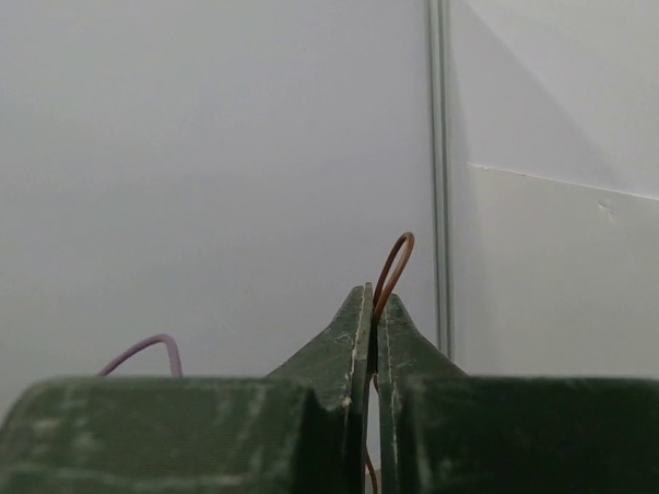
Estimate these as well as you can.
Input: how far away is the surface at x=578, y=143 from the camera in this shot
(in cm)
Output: Approximately 60.7 centimetres
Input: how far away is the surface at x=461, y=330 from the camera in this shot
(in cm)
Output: Approximately 96.4 centimetres
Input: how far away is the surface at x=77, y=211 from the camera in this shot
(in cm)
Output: Approximately 73.8 centimetres
